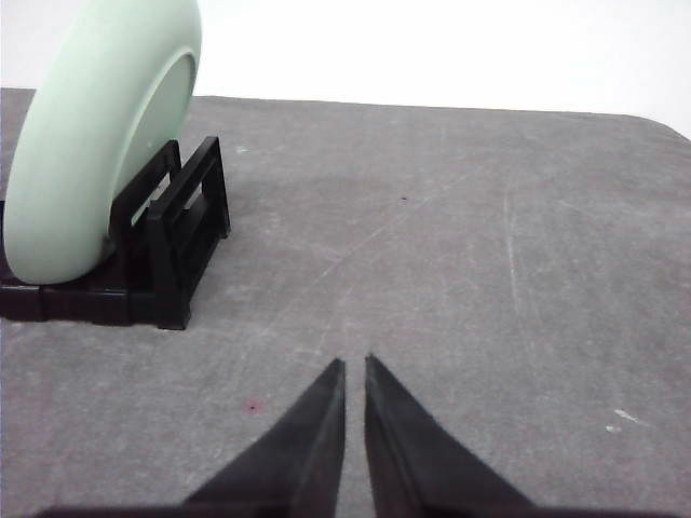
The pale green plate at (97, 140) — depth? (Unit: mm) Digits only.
217
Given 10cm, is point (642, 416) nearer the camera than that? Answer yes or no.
No.
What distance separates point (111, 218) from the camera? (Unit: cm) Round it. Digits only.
26
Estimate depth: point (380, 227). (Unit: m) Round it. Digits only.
0.41
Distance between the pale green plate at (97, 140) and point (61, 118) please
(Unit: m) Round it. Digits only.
0.02
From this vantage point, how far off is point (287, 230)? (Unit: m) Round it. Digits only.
0.40
